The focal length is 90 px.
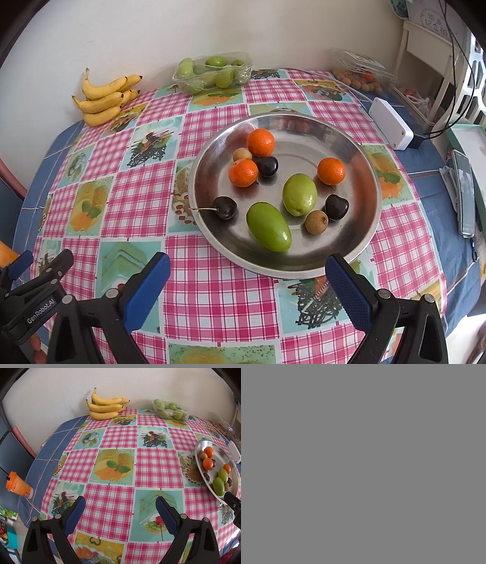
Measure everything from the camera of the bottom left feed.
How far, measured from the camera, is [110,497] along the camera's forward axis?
0.20m

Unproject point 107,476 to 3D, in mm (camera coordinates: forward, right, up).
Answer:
(235, -32, -14)

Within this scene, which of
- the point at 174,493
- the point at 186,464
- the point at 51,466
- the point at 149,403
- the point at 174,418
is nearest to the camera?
the point at 174,493

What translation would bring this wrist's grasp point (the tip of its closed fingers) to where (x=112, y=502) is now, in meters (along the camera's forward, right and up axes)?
(0.067, -0.018, -0.034)

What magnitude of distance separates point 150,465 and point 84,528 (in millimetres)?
227

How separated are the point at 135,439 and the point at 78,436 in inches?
10.07

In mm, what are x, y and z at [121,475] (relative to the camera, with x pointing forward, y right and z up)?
(230, 3, -10)

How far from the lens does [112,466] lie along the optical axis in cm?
25.0

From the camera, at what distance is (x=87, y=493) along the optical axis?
21.7 cm

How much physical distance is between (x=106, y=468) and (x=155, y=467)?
0.428 ft

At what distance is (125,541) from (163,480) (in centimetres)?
16.1

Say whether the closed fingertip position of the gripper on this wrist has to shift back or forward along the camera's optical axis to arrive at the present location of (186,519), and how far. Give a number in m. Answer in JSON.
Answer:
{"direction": "back", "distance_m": 0.072}

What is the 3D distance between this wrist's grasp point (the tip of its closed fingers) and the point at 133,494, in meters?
0.08

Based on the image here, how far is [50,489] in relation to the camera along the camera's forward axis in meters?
0.24

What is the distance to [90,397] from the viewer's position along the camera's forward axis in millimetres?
395

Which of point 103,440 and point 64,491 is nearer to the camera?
point 64,491

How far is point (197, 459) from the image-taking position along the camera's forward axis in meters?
0.18

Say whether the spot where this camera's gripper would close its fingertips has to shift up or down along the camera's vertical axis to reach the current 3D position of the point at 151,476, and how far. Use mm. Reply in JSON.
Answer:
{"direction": "up", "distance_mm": 22}

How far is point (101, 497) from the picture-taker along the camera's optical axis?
0.679 feet

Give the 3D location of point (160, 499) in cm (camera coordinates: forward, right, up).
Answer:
(9.7, 4.8, -3.2)

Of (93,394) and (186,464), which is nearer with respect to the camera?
(186,464)

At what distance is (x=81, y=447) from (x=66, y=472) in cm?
10.9

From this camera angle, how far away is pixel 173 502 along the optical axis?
0.17m

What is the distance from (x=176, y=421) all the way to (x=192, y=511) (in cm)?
37.5

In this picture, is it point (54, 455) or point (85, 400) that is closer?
point (54, 455)

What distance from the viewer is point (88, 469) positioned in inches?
10.15

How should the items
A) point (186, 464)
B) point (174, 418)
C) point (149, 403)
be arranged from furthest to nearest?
point (149, 403) > point (174, 418) > point (186, 464)
